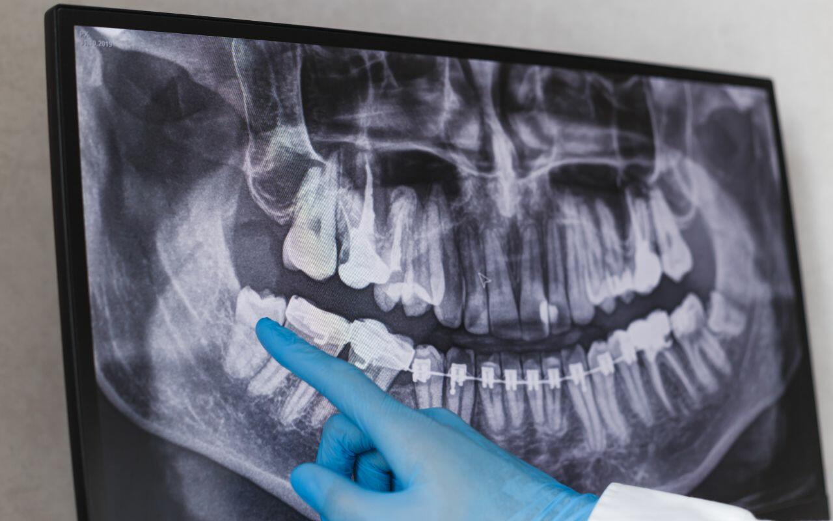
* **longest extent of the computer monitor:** 490 millimeters
